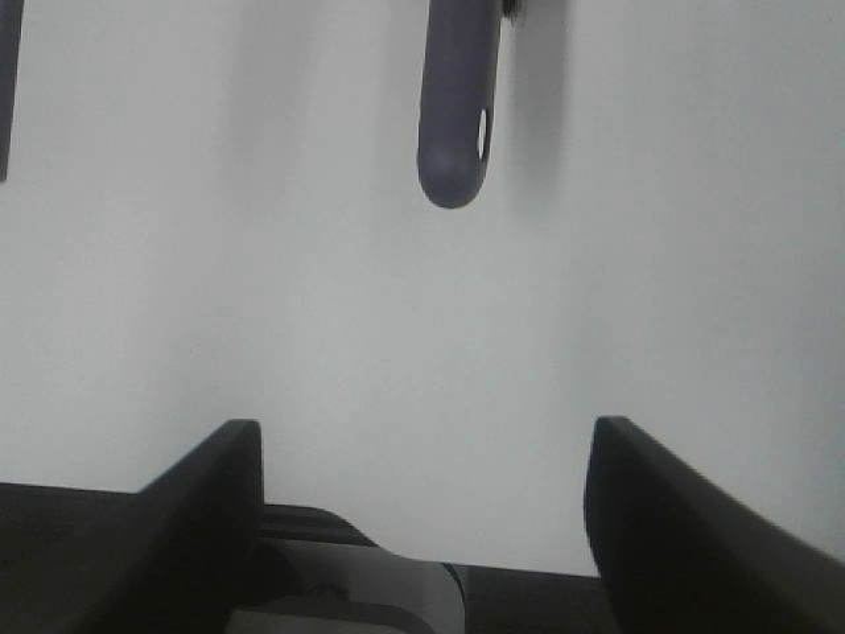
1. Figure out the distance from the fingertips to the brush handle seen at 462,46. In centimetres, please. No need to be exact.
Roughly 19 centimetres.
